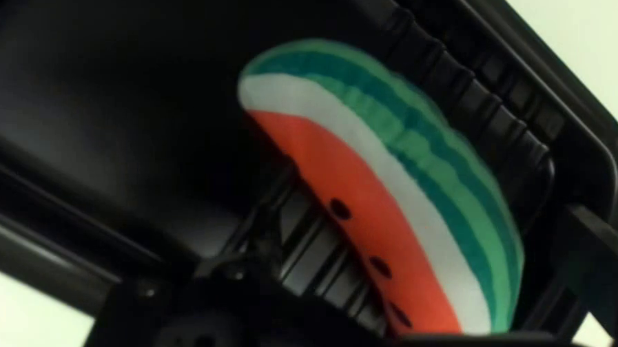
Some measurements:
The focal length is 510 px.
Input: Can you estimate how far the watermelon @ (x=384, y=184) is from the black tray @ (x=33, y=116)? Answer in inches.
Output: about 4.2 inches
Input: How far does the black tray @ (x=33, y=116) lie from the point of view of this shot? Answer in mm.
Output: about 154 millimetres
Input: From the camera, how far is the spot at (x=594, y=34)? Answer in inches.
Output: about 8.4 inches
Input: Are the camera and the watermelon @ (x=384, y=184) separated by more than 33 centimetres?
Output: nope
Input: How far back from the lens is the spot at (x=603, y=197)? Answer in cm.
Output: about 20.3 centimetres
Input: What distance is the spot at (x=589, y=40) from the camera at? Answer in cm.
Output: about 21.2 centimetres
